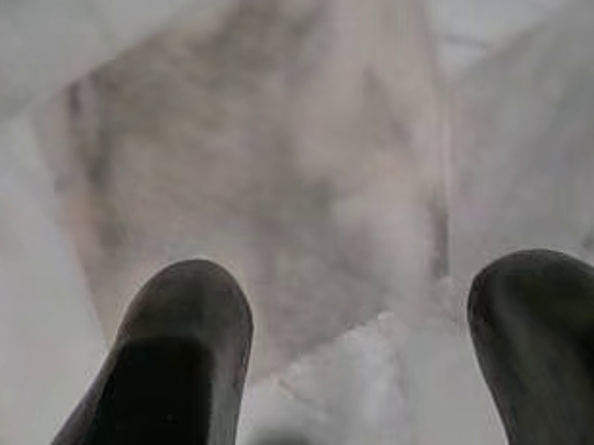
1. What distance separates the marble floor at (240, 141) from the camera? Round it. Write numbers in words.
twenty-four inches
